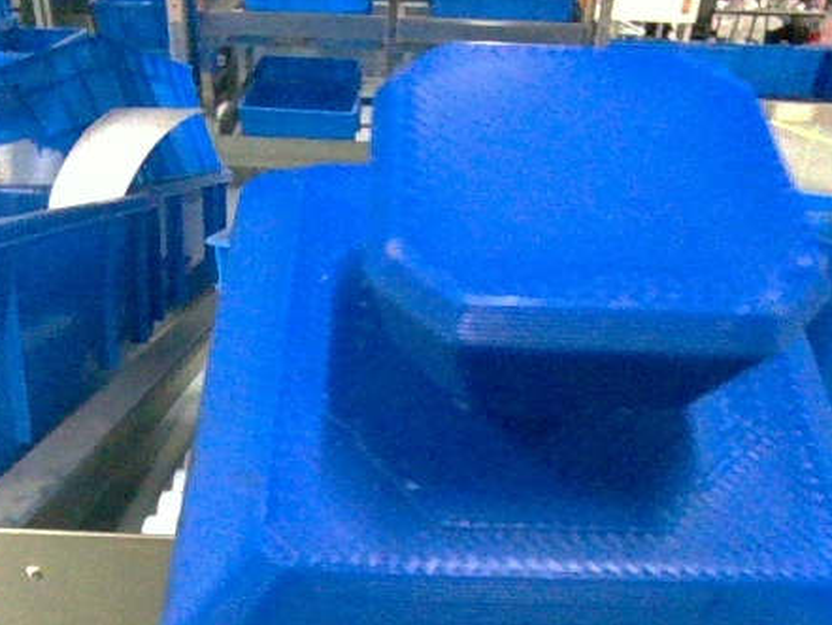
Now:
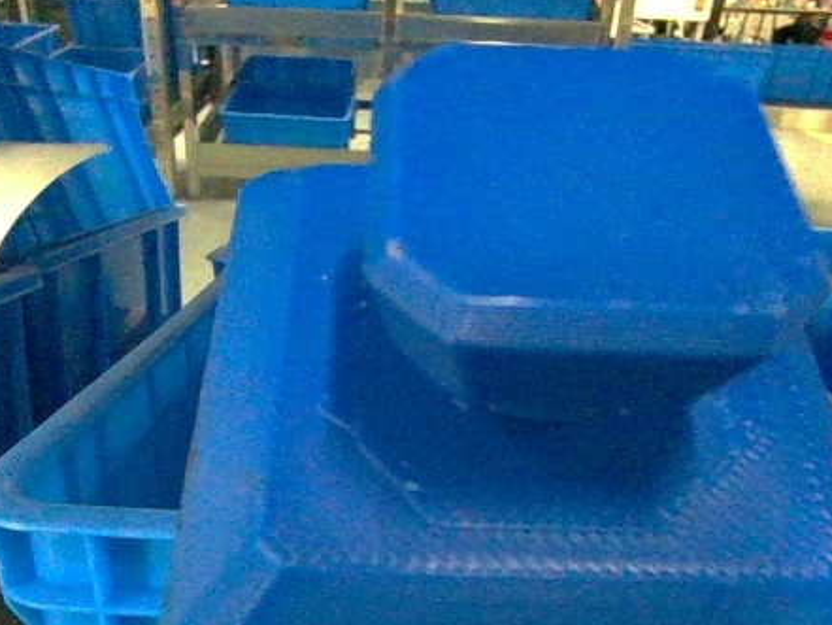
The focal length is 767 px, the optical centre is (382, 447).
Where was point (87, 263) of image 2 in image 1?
[173, 202]
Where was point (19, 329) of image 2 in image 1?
[141, 236]
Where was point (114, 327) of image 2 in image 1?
[186, 257]
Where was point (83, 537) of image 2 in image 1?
hidden
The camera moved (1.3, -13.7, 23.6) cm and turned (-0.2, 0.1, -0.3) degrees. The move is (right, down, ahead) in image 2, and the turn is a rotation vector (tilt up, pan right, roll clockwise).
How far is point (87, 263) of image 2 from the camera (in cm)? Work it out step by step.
Same point in image 1: (173, 202)
Lens distortion: small
Without the rotation = (173, 202) rotated by (0.2, -0.1, 0.3) degrees = (173, 198)
Disparity in x = 173 − 87 = 86 px
Pixels from centre = 173 − 382 = -209 px
Depth = (focal length × move right − pixels from centre × move ahead) / disparity = (767 × 1.3 − (-209) × 23.6) / 86 = (997.1 − (-4932.4)) / 86 = 5929.5 / 86 = 68.9 cm
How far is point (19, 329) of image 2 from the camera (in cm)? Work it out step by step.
Same point in image 1: (141, 236)
Lens distortion: small
Without the rotation = (141, 236) rotated by (0.2, -0.1, 0.3) degrees = (140, 232)
Disparity in x = 140 − 19 = 121 px
Pixels from centre = 140 − 382 = -242 px
Depth = (focal length × move right − pixels from centre × move ahead) / disparity = (767 × 1.3 − (-242) × 23.6) / 121 = (997.1 − (-5711.2)) / 121 = 6708.3 / 121 = 55.4 cm
